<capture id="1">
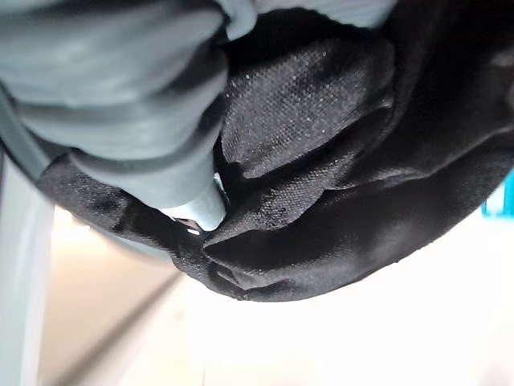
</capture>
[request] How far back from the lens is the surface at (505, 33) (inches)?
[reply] The depth is 2.7 inches.
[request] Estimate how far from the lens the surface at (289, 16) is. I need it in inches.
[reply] About 2.4 inches from the camera.
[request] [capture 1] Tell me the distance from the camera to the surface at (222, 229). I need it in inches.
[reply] The camera is 3.6 inches from the surface at (222, 229).
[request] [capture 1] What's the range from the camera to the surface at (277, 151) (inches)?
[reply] It's roughly 2.9 inches from the lens.
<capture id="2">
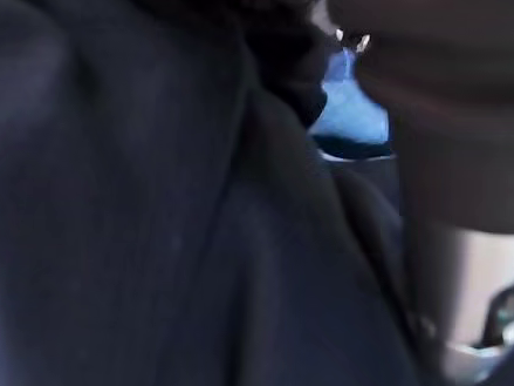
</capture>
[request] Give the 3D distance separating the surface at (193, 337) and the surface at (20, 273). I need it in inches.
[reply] 1.6 inches
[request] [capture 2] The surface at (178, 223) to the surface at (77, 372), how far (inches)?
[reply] Close to 1.4 inches.
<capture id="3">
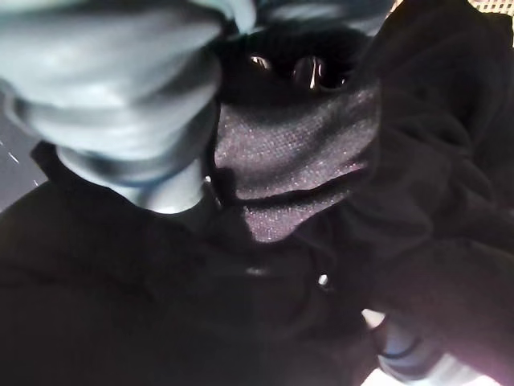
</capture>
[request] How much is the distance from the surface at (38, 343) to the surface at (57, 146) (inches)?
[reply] About 2.5 inches.
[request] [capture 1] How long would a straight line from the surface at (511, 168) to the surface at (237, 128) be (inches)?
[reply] Straight line: 3.7 inches.
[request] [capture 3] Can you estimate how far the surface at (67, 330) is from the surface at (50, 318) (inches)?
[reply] Just about 0.3 inches.
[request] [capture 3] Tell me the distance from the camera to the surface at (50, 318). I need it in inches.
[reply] 3.3 inches or so.
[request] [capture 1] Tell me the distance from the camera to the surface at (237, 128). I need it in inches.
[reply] Roughly 2.8 inches from the viewpoint.
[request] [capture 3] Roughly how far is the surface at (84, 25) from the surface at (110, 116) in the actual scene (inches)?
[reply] I get 0.7 inches.
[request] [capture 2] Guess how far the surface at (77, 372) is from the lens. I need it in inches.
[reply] Roughly 2.5 inches.
